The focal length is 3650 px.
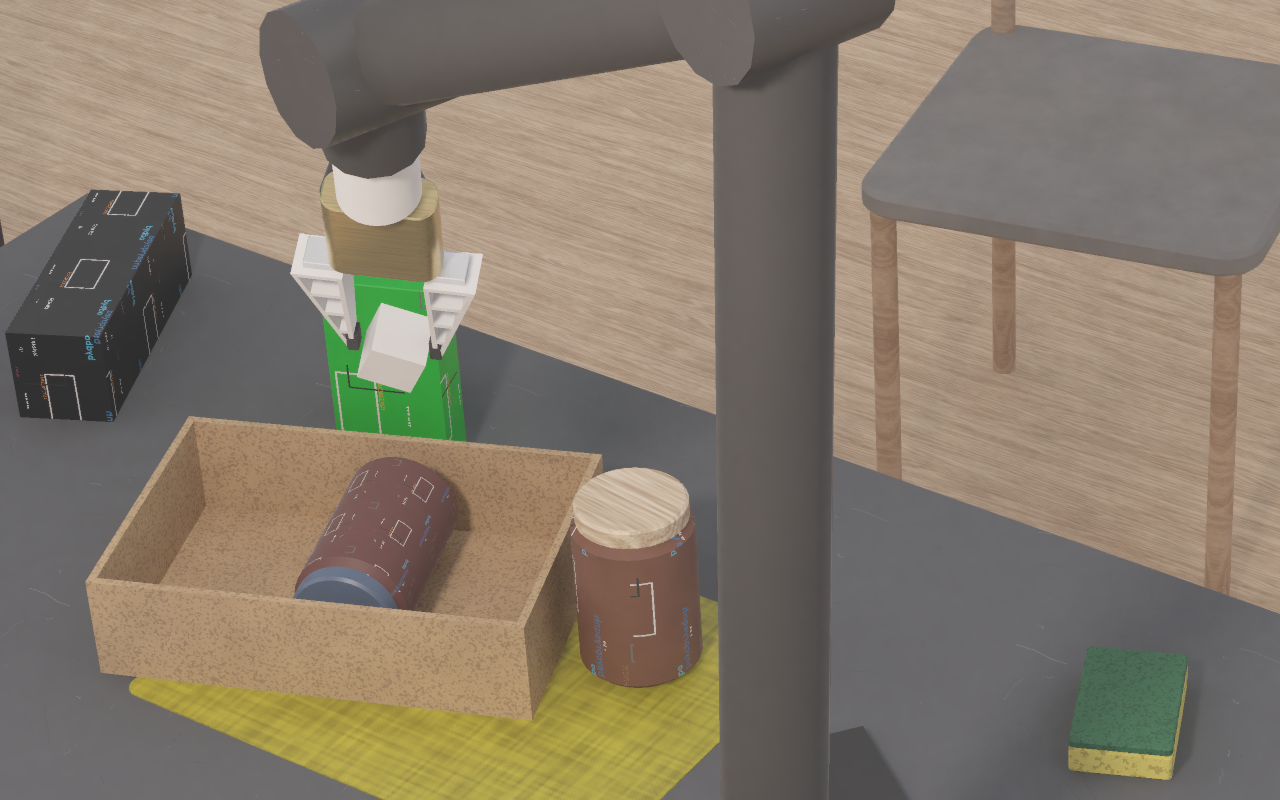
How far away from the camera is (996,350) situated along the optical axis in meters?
4.38

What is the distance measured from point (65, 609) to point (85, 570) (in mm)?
46

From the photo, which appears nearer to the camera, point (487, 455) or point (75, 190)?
point (487, 455)

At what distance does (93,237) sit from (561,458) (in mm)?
490

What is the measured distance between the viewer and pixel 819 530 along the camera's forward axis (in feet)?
5.99

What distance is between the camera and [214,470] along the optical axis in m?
2.57

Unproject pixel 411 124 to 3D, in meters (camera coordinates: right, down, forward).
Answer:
(-0.121, -0.146, 1.929)

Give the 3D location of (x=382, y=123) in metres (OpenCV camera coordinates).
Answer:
(-0.134, -0.144, 1.899)

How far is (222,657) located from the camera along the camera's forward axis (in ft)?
7.89

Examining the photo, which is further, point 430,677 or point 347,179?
point 430,677

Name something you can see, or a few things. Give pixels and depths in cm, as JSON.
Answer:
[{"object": "jar", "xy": [382, 538], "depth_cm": 241.6}, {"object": "block", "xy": [395, 348], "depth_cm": 212.4}]

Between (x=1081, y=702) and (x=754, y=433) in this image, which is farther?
(x=1081, y=702)

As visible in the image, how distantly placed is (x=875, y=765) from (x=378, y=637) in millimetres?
333

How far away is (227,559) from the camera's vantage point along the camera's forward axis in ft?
8.32

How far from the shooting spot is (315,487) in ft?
8.40

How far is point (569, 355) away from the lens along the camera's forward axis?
4.49m

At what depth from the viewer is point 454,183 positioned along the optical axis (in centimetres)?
486.5

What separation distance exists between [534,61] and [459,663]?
0.68 metres
